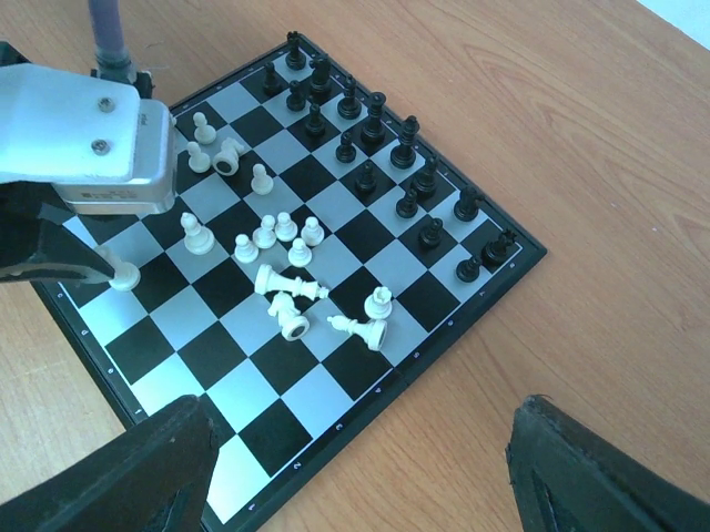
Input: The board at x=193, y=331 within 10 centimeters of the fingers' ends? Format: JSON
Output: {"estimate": false}
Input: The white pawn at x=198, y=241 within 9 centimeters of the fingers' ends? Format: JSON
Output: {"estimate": false}
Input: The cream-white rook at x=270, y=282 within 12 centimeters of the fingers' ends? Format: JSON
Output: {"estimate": false}
